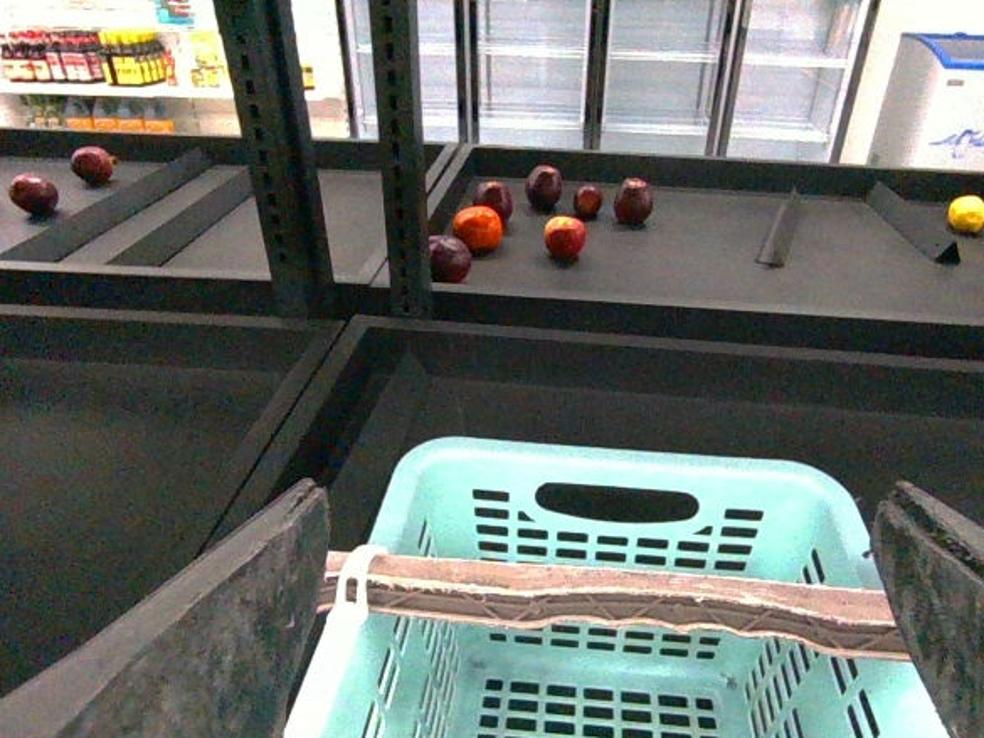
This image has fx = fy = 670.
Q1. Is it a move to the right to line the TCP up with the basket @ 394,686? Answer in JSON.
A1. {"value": false}

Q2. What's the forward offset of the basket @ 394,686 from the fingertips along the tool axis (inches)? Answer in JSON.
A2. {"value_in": 5.7}

